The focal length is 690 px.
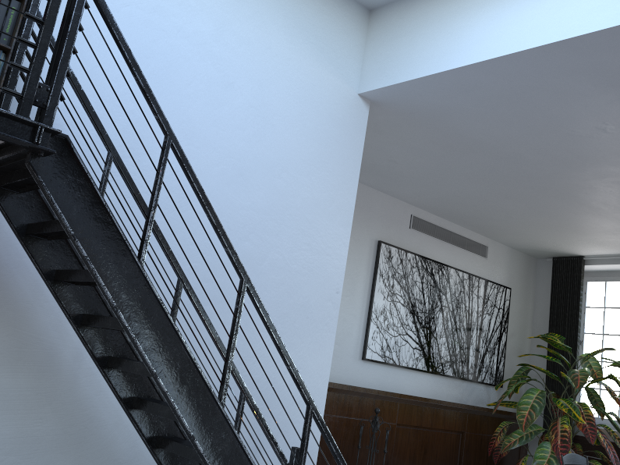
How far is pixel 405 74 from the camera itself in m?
4.76

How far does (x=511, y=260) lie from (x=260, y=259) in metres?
5.70

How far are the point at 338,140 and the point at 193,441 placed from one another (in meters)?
2.55

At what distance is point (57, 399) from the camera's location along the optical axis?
3.52m

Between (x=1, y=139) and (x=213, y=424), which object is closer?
(x=1, y=139)

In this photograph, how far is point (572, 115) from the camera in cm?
488

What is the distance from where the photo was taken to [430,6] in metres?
4.75

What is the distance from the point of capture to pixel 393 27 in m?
4.98

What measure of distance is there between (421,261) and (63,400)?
202 inches

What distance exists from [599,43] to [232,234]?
2405 mm

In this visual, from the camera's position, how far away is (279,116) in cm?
458

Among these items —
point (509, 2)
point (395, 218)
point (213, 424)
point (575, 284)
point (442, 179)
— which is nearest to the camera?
point (213, 424)

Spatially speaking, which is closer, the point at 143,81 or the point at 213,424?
the point at 143,81

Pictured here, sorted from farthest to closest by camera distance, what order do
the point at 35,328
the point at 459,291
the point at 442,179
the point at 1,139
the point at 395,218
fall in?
the point at 459,291, the point at 395,218, the point at 442,179, the point at 35,328, the point at 1,139

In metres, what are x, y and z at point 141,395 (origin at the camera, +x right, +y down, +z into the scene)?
(-0.85, 0.82, 3.52)

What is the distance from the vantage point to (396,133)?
576cm

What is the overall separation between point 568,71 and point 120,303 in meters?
3.04

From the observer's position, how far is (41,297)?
3.48m

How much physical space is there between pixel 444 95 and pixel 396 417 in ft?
13.1

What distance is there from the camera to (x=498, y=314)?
29.4 ft

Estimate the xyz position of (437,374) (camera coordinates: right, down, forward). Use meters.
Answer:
(1.46, 1.62, 8.06)

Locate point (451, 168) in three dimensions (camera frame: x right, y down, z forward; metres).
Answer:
(1.32, -0.60, 6.45)
